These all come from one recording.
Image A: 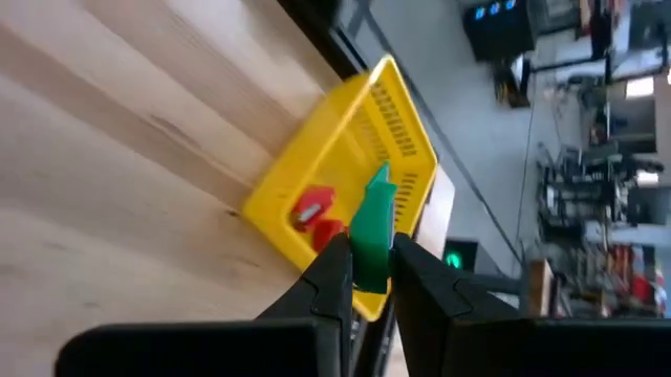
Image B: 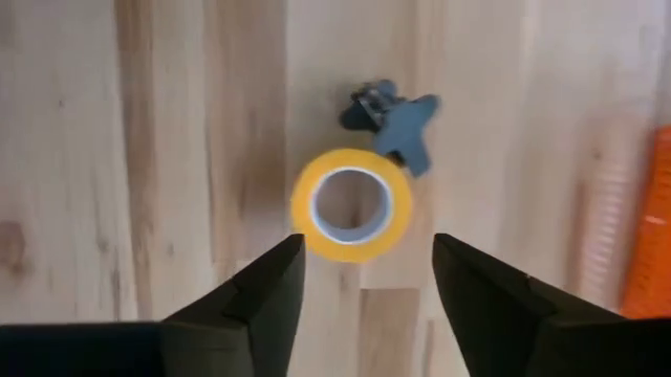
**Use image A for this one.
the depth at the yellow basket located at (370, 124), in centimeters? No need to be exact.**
30 centimetres

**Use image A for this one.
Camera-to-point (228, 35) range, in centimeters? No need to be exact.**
21 centimetres

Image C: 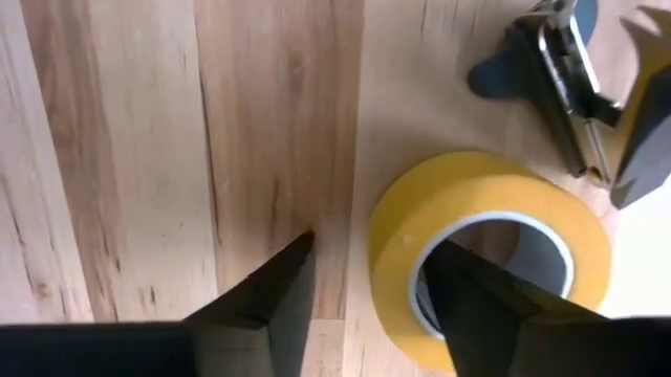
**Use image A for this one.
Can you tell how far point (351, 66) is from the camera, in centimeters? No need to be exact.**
28 centimetres

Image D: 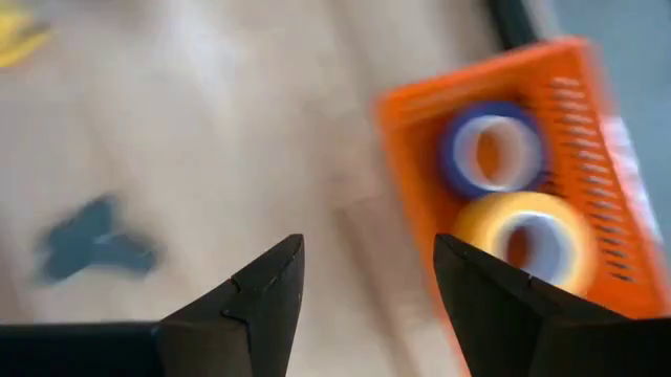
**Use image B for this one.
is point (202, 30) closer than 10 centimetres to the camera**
no

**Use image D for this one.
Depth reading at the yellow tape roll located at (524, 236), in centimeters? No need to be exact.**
20 centimetres

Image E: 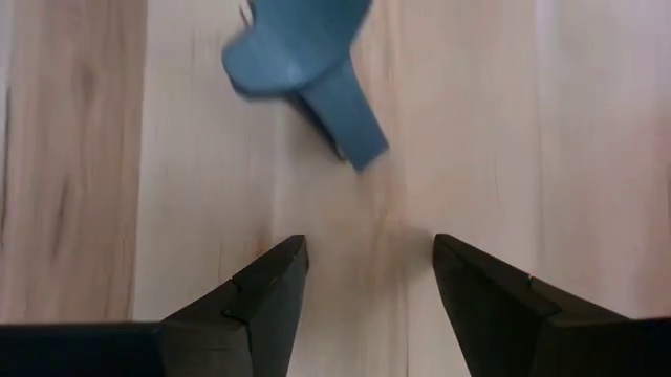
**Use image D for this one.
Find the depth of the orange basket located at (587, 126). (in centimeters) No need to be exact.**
18 centimetres

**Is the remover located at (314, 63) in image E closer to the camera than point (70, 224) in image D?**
yes

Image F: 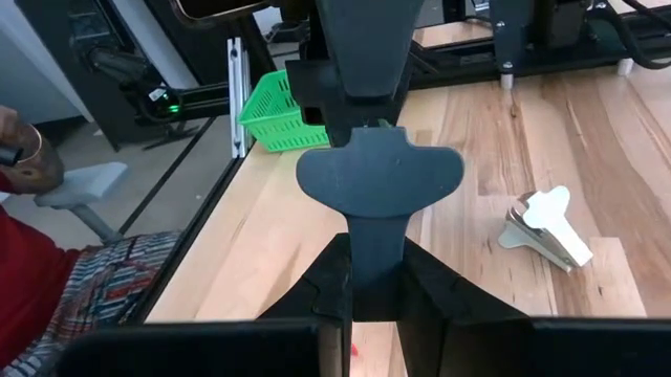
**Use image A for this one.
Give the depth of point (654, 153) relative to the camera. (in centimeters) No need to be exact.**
304 centimetres

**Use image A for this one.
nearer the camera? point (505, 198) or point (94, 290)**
point (94, 290)

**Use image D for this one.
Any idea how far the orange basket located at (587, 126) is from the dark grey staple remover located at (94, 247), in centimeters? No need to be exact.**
28 centimetres

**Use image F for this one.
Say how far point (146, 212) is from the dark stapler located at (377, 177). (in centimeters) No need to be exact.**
212 centimetres

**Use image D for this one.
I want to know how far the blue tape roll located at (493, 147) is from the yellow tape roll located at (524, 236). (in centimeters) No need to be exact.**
6 centimetres

